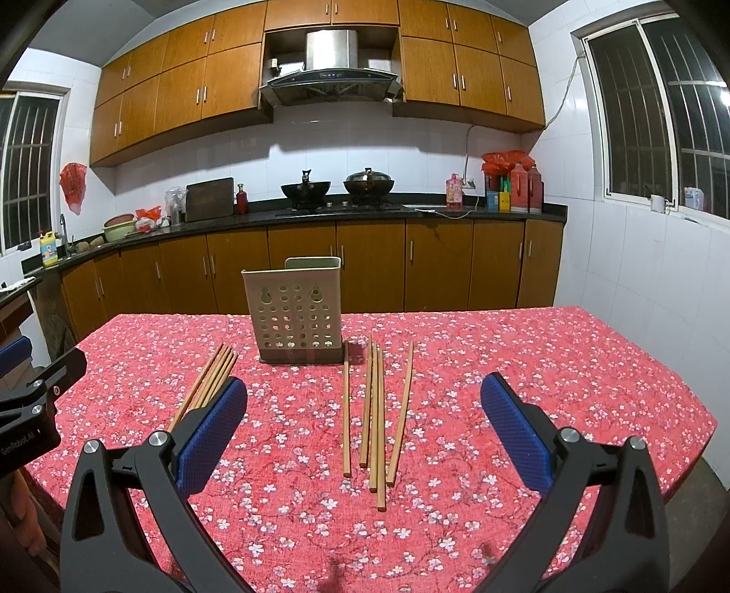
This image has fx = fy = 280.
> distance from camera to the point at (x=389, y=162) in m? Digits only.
1.9
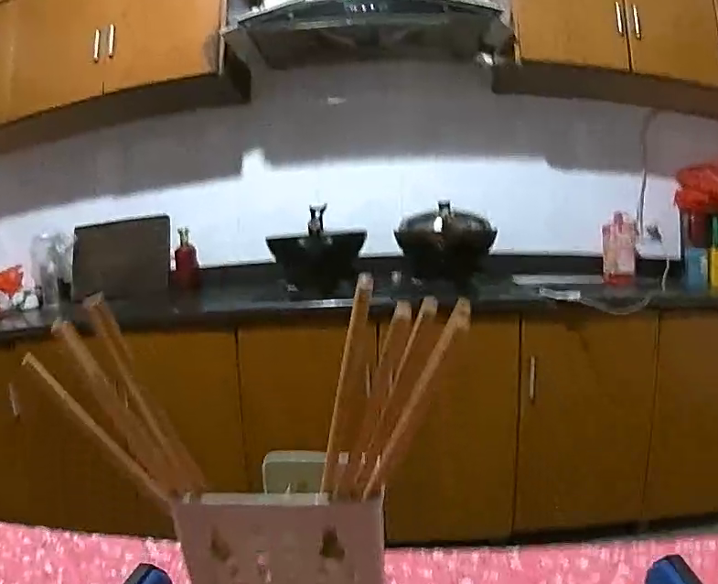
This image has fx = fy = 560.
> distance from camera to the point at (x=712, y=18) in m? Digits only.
1.5
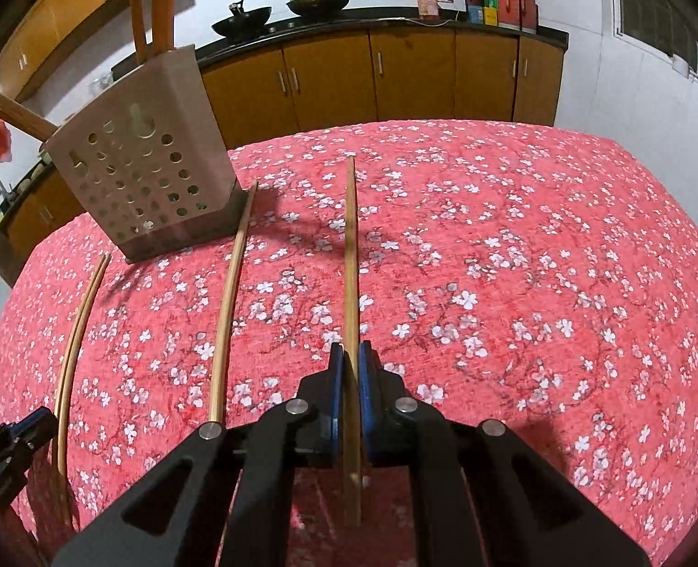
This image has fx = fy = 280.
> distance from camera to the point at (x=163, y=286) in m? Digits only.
0.2
